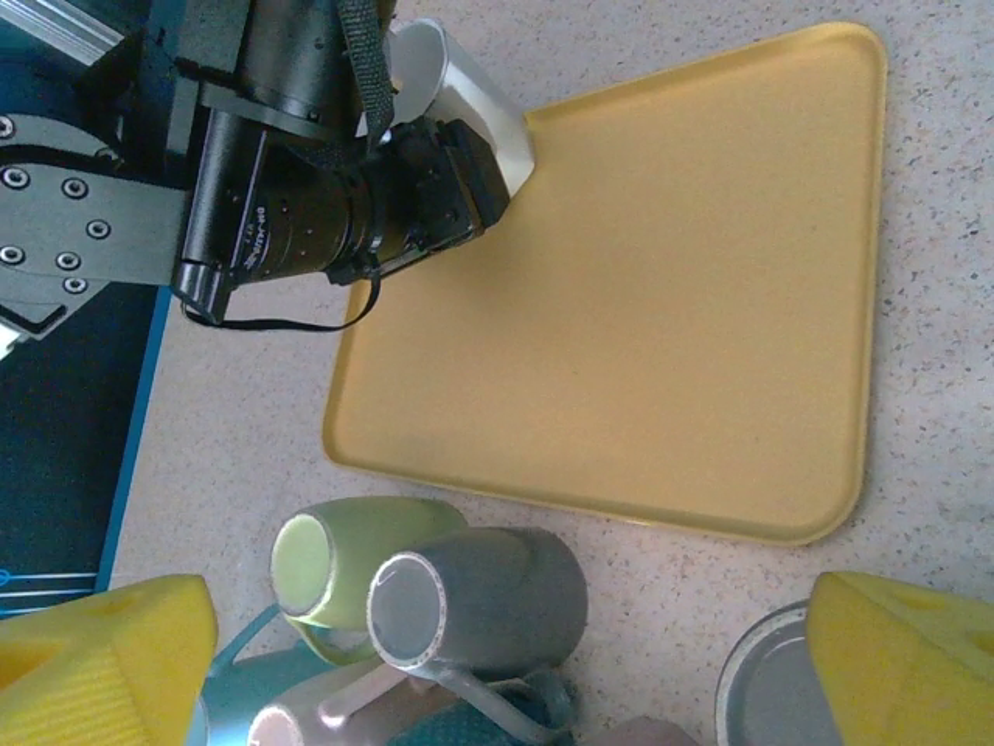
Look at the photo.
With respect to the fingers, the mug at (466, 86) is located on the left.
The vertical component of the mug at (466, 86)'s offset from the gripper axis, in the wrist image, is 6.9 centimeters up.
